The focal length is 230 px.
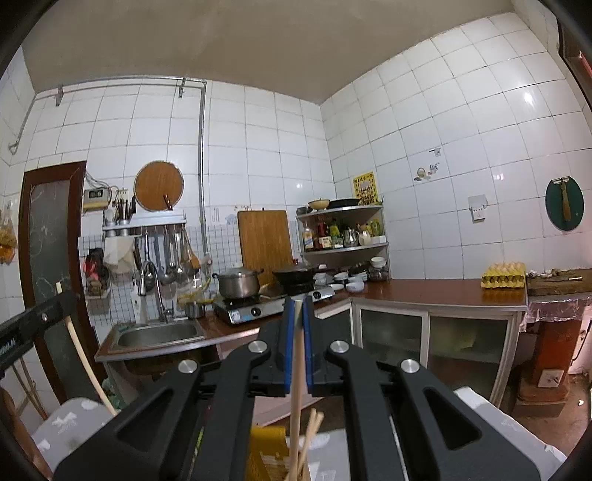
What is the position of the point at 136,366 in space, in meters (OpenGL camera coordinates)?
(-0.772, -0.593, -0.775)

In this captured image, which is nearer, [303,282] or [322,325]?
[322,325]

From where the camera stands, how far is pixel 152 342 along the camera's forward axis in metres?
0.86

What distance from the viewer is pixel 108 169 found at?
111.4cm

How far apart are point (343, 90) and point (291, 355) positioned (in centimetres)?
258.9

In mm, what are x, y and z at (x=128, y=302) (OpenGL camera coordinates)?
(-1106, -391, -1166)

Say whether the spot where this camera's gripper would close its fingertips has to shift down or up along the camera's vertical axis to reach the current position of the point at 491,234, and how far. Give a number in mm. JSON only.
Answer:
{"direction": "up", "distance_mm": 96}

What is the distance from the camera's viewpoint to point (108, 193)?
3.603 feet

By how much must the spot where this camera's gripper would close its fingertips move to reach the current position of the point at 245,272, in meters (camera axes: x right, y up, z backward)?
(-0.293, -0.129, -1.128)

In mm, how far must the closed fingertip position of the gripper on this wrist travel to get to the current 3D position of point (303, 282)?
1366

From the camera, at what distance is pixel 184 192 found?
4.761ft

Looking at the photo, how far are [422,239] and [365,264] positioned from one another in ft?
1.86

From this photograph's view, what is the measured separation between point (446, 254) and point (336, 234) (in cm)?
92.7

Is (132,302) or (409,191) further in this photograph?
(409,191)

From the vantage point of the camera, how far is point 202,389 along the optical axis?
6.2cm

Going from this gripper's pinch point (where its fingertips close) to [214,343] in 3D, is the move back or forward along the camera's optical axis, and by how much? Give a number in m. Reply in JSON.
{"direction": "forward", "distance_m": 0.802}

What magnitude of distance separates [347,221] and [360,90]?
1336 mm

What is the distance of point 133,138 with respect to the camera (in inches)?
48.14

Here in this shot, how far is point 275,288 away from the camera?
1.55 metres

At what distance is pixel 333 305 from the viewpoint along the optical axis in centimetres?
137.0

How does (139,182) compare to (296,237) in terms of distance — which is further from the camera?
(296,237)

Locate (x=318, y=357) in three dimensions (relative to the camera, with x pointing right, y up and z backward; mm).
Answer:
(8, -42, -76)

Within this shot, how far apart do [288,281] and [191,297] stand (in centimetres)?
66.1

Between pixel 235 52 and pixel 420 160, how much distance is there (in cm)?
170.9

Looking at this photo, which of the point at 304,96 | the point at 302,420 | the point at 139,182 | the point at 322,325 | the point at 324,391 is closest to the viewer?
the point at 324,391

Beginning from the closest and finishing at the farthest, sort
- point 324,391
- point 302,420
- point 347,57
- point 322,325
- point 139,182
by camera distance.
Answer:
point 324,391 → point 322,325 → point 302,420 → point 139,182 → point 347,57

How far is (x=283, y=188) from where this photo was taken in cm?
194.5
